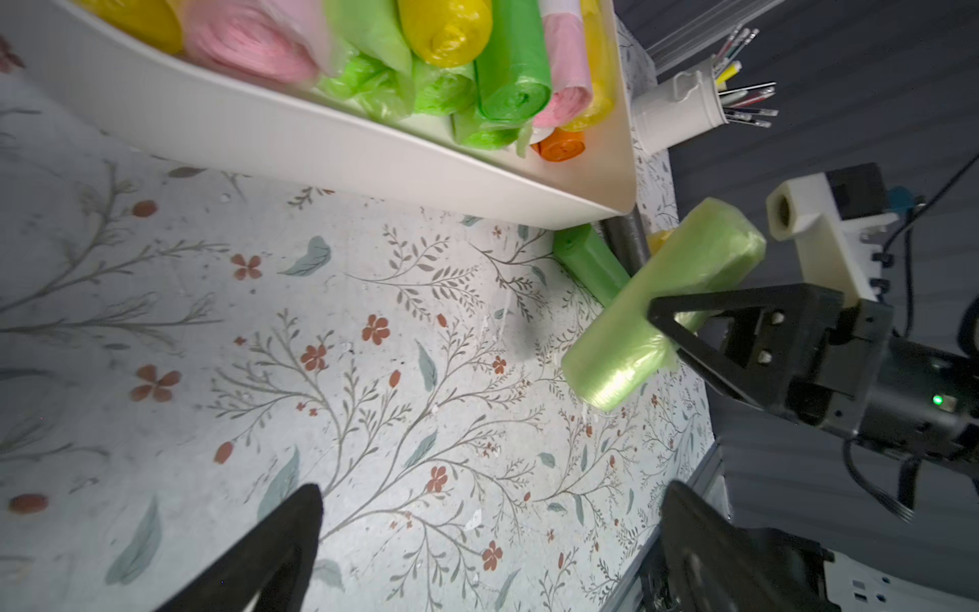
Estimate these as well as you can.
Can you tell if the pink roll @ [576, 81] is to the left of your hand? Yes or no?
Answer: No
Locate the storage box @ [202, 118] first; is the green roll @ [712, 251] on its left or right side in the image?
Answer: right
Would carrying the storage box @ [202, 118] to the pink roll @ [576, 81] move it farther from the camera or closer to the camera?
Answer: farther
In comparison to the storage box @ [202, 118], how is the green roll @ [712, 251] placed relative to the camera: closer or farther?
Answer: farther
